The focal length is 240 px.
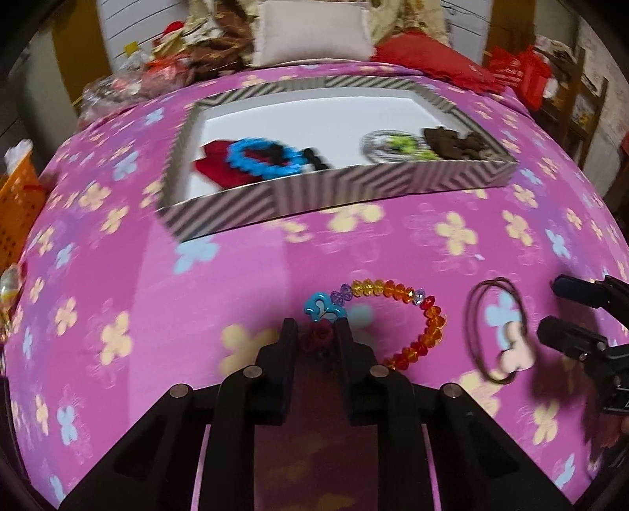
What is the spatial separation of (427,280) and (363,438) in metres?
0.102

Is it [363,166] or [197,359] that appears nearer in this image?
[197,359]

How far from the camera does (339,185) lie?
15.4cm

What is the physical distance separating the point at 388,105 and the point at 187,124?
0.266 meters

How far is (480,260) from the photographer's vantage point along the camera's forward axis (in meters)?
0.150

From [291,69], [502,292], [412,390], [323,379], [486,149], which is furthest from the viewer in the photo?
[291,69]

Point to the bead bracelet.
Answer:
[409,313]

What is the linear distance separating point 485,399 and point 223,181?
0.707 feet

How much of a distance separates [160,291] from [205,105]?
0.855 ft

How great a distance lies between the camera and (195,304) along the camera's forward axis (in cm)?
13.8

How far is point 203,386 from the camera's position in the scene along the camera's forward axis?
0.112m

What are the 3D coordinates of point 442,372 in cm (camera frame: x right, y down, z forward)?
(7.2, 6.1, 11.2)

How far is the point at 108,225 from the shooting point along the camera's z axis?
0.179m

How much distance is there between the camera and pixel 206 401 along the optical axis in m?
0.062

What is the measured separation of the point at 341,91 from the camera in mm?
283

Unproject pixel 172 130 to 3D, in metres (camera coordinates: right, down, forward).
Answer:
(-0.212, -0.199, 0.274)

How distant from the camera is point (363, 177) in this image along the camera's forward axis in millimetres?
152

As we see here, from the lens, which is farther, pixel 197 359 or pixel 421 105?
pixel 421 105
